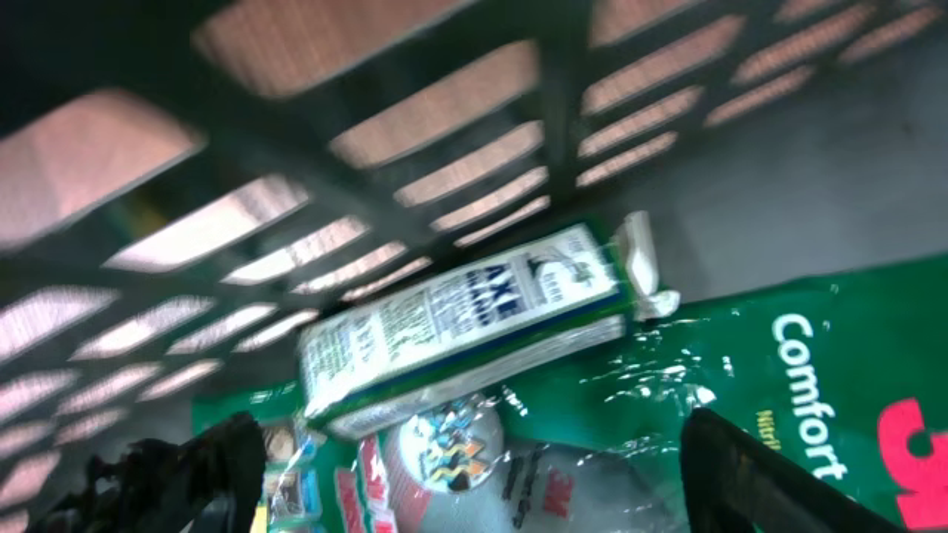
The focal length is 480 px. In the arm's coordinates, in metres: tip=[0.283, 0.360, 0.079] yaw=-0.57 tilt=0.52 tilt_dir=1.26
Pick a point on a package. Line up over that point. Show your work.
Package: pixel (528, 305)
Where the gripper would land: (495, 390)
Offset right in the image ≈ 0.011 m
Offset up in the image ≈ 0.026 m
Image right, in the arm's axes = (cos(yaw), sin(yaw)) = (cos(-0.57), sin(-0.57)) = (0.842, -0.540)
Image up, in the arm's axes = (-sin(yaw), cos(yaw)) = (0.540, 0.842)
Move = offset right × image right + offset up × image up = 0.011 × (0.842, -0.540) + 0.026 × (0.540, 0.842) = (0.023, 0.016) m
New position = tip + move = (0.283, 0.360) + (0.023, 0.016) = (0.306, 0.376) m
Length of the move = √(0.023² + 0.016²) = 0.028 m
Lined up before moving (within 0.02 m)? 0.028 ≥ 0.02, so no
